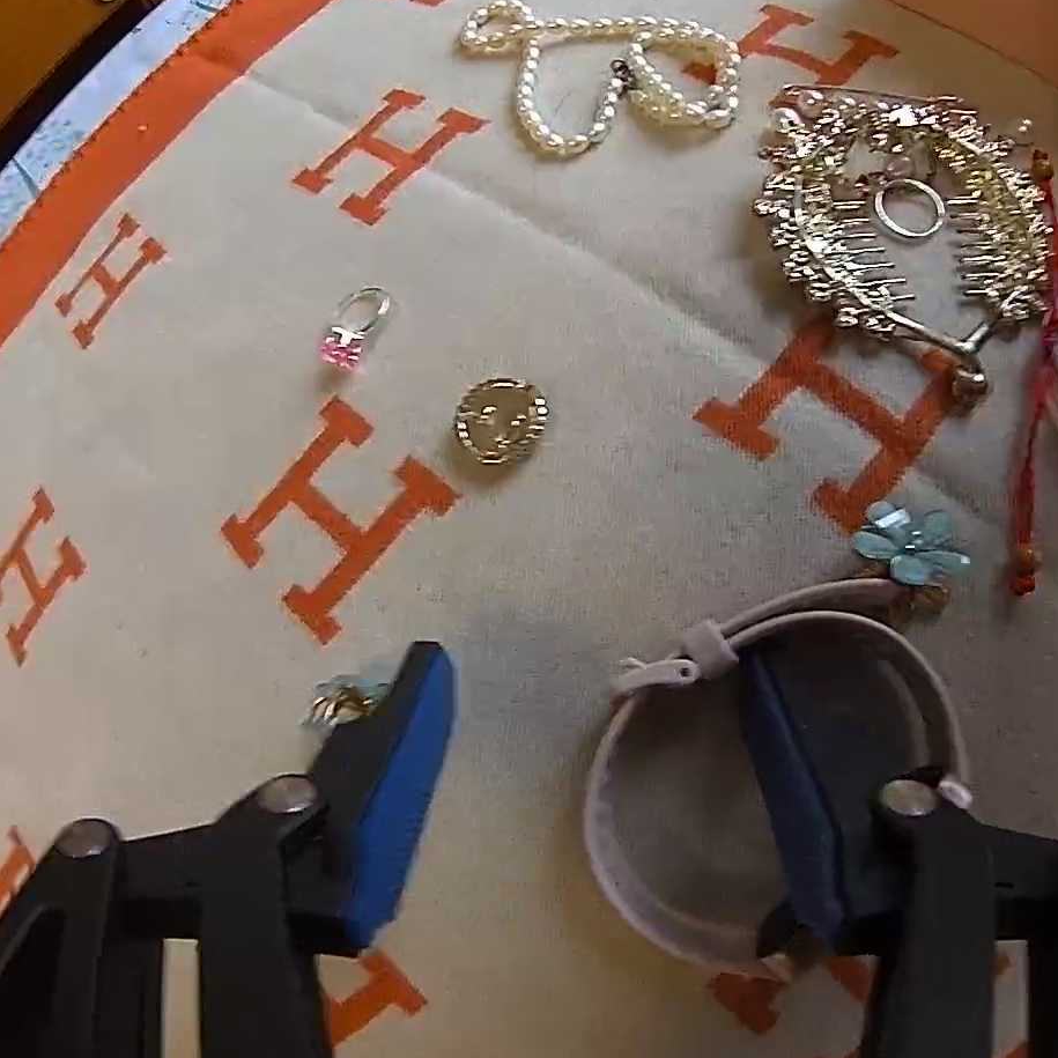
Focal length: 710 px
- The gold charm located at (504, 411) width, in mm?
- 20 mm.
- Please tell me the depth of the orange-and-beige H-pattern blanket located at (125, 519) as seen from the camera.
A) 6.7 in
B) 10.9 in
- A
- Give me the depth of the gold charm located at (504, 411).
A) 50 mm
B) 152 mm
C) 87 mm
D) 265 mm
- B
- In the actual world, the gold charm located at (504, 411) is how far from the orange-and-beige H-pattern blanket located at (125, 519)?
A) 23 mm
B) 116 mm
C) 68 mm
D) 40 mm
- B
